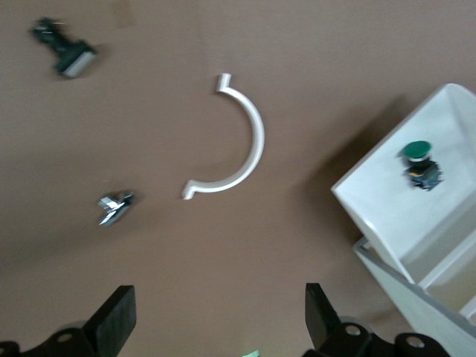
Input: The green button — how much sideways and how much up or down to line up? (Unit: centimetres)
Output: The move is 29.0cm right and 8.8cm up.
Input: How far ahead, along the approach direction, is the white curved bracket from the gripper fingers? (Unit: centimetres)
Output: Approx. 28.3cm.
Input: Side offset from my fingertips to the white curved bracket? (Unit: centimetres)
Output: Something like 6.1cm left.
Input: by how far is the white curved bracket above or below the gripper axis in the wrist cam image
(Unit: centimetres)
Output: Around 3.1cm up, I think.
